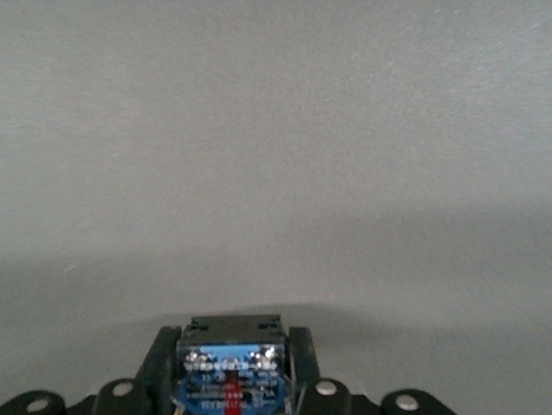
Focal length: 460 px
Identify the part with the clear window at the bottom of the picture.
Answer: It looks like a servo motor or similar electronic module, with a circuit board visible inside.
How much distance separates the camera from point (x=378, y=89)?
Answer: Around 19 centimeters.
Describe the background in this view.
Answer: It is a plain, smooth grey surface with soft shadows across its lower part.
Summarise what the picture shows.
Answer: A black mechanical part holding a small electronic module with a blue circuit board sits at the bottom edge, in front of an otherwise empty grey surface.
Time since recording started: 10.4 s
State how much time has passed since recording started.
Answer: 10.4 seconds
Is the distance from the camera to point (x=365, y=178) smaller than the distance from the camera to the spot seen at (x=231, y=386)? Write 1 for yes and 0 for no.
Answer: 0
